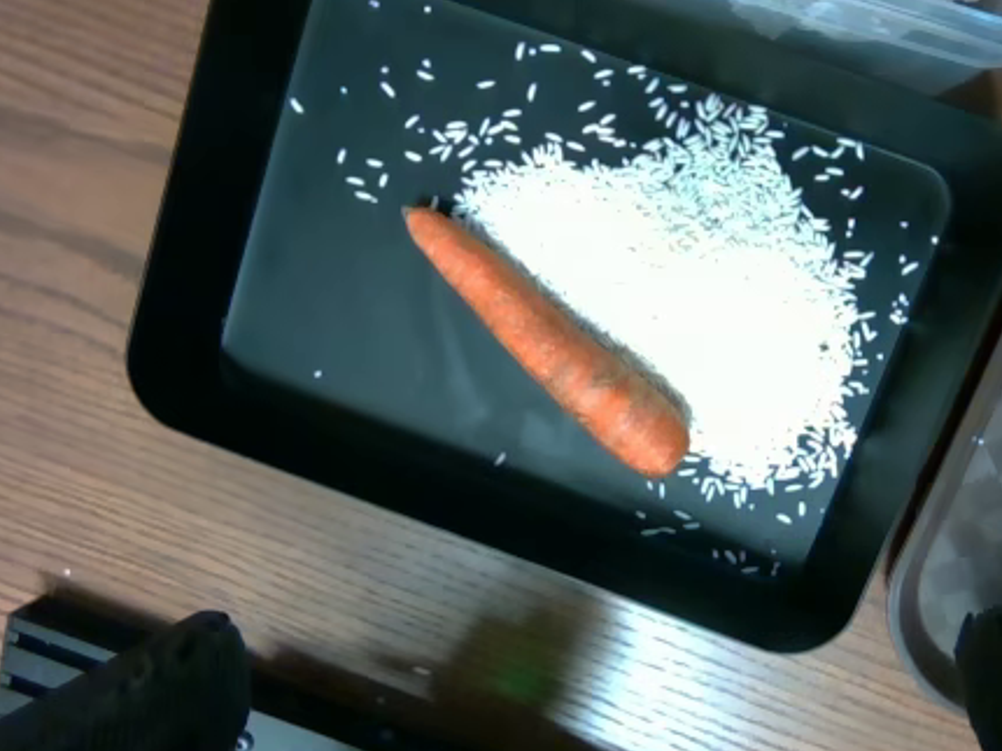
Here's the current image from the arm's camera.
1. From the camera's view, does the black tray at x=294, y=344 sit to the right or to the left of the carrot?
left
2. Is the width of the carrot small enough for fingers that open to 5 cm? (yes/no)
yes
